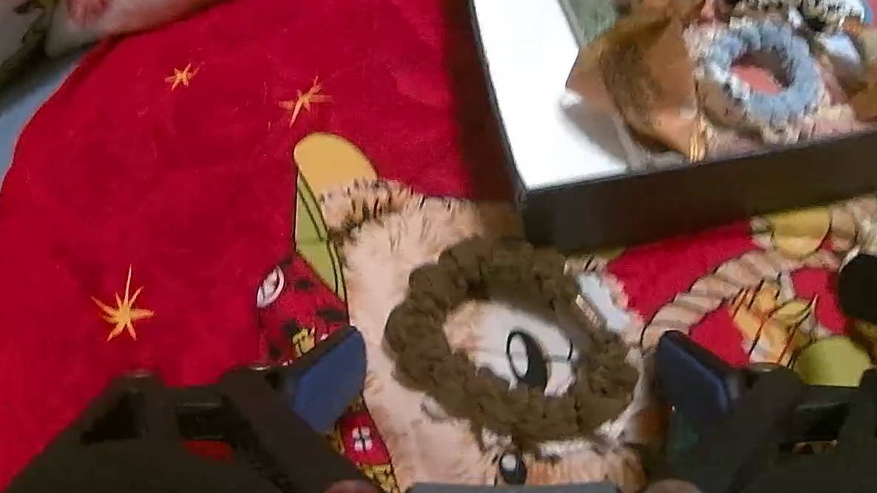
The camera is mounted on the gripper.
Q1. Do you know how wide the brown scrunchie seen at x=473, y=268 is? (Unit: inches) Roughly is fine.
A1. Approximately 2 inches.

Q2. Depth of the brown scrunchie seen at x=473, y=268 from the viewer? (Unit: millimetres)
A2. Approximately 163 millimetres.

